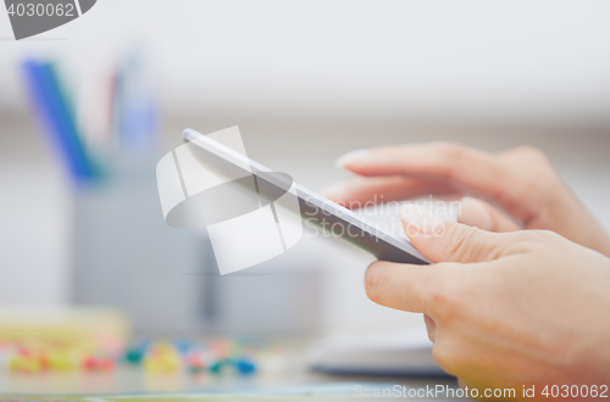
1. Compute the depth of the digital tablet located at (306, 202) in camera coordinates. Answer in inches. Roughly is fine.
15 in.
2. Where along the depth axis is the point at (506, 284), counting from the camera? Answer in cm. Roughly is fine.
36 cm.
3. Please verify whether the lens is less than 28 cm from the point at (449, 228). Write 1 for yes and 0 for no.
0
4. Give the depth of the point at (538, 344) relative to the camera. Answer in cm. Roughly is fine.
36 cm.
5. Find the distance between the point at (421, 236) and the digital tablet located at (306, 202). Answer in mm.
74 mm.
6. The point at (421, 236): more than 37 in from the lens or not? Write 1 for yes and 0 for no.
0
